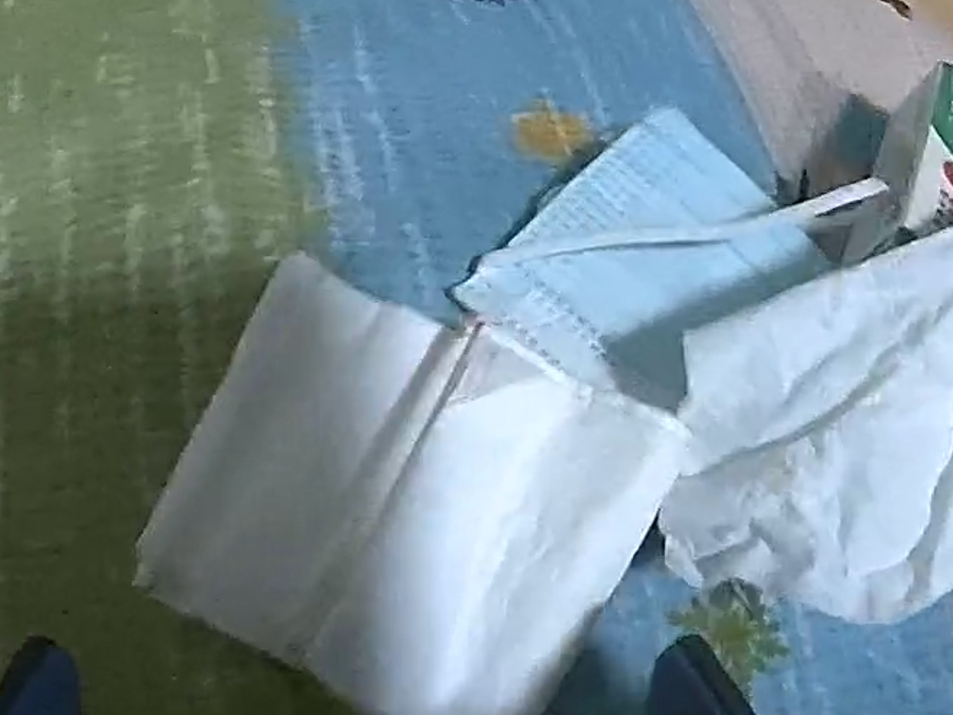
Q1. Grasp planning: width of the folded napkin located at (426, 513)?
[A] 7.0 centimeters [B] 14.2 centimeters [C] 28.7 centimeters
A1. A

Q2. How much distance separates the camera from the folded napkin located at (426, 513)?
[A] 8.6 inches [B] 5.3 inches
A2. B

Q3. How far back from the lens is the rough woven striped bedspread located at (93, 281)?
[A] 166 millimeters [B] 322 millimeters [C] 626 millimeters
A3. A

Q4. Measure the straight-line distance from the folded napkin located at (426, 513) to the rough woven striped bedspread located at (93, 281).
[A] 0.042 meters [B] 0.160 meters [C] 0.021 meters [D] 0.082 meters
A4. D

